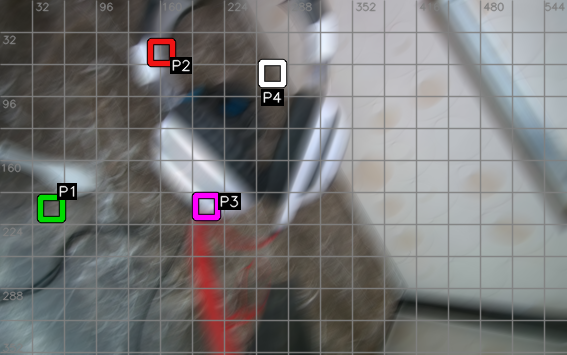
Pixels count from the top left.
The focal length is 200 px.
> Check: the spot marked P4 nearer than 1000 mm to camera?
yes
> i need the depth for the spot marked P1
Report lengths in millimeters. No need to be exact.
305
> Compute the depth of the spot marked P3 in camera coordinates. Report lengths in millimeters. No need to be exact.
137
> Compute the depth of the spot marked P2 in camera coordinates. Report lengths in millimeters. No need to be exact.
168
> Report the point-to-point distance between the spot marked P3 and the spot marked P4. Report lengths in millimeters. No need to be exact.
634
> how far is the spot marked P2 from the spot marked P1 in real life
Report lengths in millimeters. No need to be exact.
322
